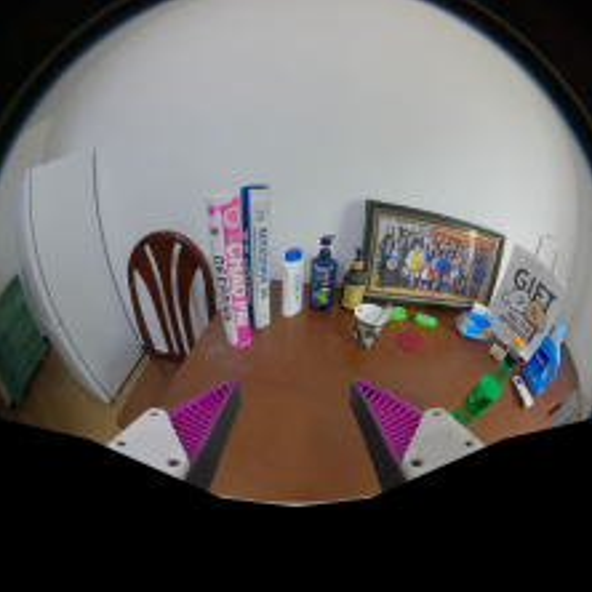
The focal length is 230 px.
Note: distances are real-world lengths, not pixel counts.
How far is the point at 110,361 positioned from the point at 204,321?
30.28 inches

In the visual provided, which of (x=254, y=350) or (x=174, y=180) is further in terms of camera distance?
(x=174, y=180)

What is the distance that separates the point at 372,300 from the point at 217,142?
2.616 ft

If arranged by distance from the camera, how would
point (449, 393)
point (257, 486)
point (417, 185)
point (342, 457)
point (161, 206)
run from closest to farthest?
point (257, 486)
point (342, 457)
point (449, 393)
point (417, 185)
point (161, 206)

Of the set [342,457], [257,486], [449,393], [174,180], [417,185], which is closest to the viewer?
[257,486]

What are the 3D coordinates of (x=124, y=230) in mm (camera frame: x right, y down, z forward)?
(-863, -327, 895)

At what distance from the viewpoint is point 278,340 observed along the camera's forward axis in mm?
649

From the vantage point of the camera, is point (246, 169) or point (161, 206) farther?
point (161, 206)

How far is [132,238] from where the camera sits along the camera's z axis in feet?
3.000

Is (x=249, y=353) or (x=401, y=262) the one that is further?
(x=401, y=262)

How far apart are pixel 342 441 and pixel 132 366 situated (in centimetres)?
154.5

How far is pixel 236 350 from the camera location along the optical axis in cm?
60.4

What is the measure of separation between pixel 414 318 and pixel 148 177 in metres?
1.185

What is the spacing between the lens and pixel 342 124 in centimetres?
59.2

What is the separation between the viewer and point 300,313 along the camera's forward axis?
2.474 feet

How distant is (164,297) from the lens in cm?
85.9

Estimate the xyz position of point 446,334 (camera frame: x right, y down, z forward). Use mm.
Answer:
(512, 132, 666)

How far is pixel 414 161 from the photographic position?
61.5 centimetres

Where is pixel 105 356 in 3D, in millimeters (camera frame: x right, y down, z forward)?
(-1183, 374, 1033)

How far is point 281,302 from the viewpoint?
80.1 centimetres

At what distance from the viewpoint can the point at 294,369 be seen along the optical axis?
561mm

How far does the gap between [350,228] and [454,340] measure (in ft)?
1.756

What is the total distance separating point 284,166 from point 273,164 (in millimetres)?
38
